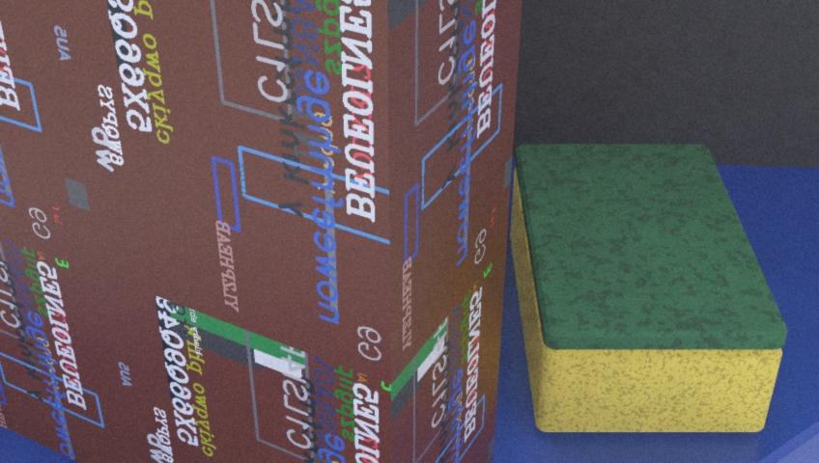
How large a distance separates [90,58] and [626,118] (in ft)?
0.78

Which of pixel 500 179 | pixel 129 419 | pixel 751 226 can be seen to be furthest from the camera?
pixel 751 226

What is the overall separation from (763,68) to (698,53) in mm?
23

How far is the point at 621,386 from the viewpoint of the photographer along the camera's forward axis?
0.29 metres

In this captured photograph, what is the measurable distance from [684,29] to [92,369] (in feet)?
0.75

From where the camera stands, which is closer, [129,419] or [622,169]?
[129,419]

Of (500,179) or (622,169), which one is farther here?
(622,169)

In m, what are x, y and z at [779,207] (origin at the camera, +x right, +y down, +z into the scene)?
(0.127, -0.008, 0.387)

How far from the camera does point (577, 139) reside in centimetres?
40.8

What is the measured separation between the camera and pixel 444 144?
0.667 feet

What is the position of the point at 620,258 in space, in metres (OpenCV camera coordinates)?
(0.057, 0.007, 0.302)

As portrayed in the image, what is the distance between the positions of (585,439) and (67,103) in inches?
6.24

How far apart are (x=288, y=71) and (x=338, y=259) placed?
36 mm

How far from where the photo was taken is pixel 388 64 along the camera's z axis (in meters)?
0.17

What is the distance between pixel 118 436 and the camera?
0.890 feet

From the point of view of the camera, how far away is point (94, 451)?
0.28 meters

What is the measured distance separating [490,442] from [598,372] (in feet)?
0.11

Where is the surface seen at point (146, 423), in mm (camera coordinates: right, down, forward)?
(-61, 45, 262)

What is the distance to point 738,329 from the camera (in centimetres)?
27.7

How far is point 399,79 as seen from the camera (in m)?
0.18

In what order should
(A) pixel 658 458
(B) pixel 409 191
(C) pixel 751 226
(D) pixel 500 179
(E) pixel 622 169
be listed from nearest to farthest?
(B) pixel 409 191 → (D) pixel 500 179 → (A) pixel 658 458 → (E) pixel 622 169 → (C) pixel 751 226

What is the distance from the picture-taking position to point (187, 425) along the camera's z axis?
0.25 meters

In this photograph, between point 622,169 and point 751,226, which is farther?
point 751,226
